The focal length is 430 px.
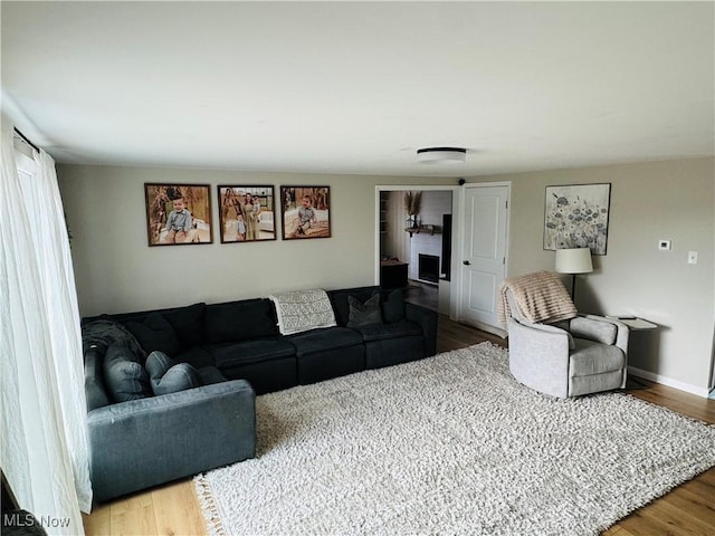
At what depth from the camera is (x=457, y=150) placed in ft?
10.1

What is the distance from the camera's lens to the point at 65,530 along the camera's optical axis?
5.91ft

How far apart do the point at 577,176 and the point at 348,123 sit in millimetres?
3514

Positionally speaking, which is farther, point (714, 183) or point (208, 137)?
point (714, 183)

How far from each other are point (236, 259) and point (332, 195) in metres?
1.37

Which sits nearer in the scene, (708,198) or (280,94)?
(280,94)

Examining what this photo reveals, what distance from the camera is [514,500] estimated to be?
8.14 feet

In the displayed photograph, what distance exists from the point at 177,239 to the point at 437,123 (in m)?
3.15

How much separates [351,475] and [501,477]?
94 centimetres

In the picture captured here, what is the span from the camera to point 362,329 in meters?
4.59

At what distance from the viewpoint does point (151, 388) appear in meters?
2.83

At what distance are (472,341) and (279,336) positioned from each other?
248 cm

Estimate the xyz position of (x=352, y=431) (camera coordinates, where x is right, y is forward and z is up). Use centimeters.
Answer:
(-4, 325, -123)

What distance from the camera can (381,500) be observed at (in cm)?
250

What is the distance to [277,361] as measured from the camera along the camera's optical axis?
157 inches

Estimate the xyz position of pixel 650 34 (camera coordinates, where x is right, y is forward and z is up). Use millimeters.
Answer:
(723, 1066, 577)

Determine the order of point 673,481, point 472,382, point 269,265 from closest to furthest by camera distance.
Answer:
point 673,481 < point 472,382 < point 269,265

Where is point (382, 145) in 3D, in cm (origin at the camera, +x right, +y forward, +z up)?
(17, 286, 81)

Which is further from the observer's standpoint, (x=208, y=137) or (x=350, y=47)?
(x=208, y=137)

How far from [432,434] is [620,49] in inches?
108

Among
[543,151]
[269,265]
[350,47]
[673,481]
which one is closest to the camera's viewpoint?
[350,47]

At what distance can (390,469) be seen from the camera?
2785mm

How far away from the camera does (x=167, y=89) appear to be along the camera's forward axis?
5.00 ft
